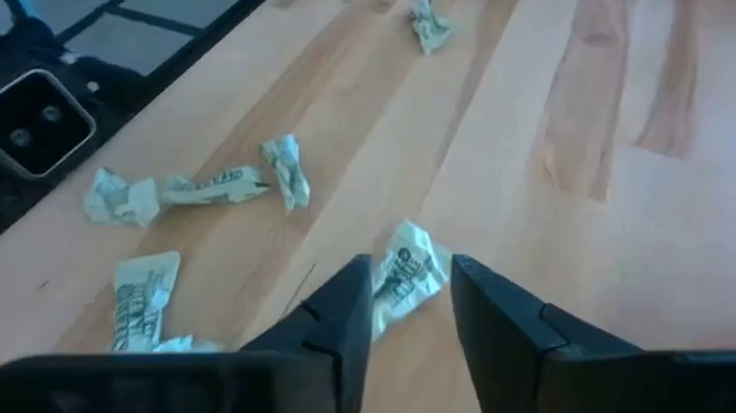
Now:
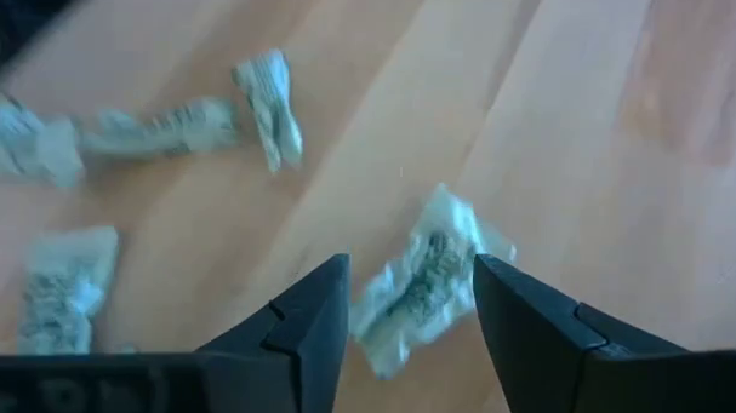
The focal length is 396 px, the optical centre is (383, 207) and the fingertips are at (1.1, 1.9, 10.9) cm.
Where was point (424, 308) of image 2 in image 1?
[395, 296]
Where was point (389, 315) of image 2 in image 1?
[374, 301]
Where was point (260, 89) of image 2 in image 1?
[281, 156]
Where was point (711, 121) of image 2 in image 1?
[592, 172]
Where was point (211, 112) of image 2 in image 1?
[246, 173]
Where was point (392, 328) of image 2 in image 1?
[375, 309]
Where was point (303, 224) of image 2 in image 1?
[311, 247]
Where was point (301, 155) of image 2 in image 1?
[308, 200]
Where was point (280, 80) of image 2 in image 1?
[294, 151]
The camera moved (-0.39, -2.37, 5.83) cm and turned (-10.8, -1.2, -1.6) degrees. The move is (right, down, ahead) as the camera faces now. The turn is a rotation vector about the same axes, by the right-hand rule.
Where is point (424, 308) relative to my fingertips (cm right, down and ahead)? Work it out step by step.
Match in image 1: (395, 296)
Lens distortion: small
With the camera's turn undone = (395, 296) rotated by (10.8, 1.2, 1.6) degrees = (402, 220)
Parallax in y = 220 - 308 = -88 px
Pixels from centre = 220 - 207 = 13 px
Depth = (focal length * move down - pixels from centre * move ahead) / parallax = (396 * (-2.37) - 13 * 5.83) / (-88) = (-938.52 - 75.79) / (-88) = -1014.31 / (-88) = 11.5 cm
Right of the camera = (x - centre x) * depth / focal length = (424 - 383) * 11.5 / 396 = 1.2 cm
Down from the camera = (y - centre y) * depth / focal length = (308 - 207) * 11.5 / 396 = 2.9 cm
Offset = (right, down, depth) - fingertips = (1.2, 2.9, 11.5) - (1.1, 1.9, 10.9) = (0.1, 1.0, 0.6) cm
Is that point where the fingertips would close? maybe
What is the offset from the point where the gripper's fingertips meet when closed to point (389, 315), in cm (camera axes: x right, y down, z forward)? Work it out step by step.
Match in image 1: (374, 301)
Lens distortion: small
With the camera's turn undone = (374, 301) rotated by (10.8, 1.2, 1.6) degrees = (381, 224)
Parallax in y = 224 - 315 = -91 px
Pixels from centre = 224 - 207 = 17 px
Depth = (focal length * move down - pixels from centre * move ahead) / parallax = (396 * (-2.37) - 17 * 5.83) / (-91) = (-938.52 - 99.11) / (-91) = -1037.63 / (-91) = 11.4 cm
Right of the camera = (x - centre x) * depth / focal length = (389 - 383) * 11.4 / 396 = 0.2 cm
Down from the camera = (y - centre y) * depth / focal length = (315 - 207) * 11.4 / 396 = 3.1 cm
Offset = (right, down, depth) - fingertips = (0.2, 3.1, 11.4) - (1.1, 1.9, 10.9) = (-0.9, 1.2, 0.5) cm
Is that point where the fingertips would close? maybe
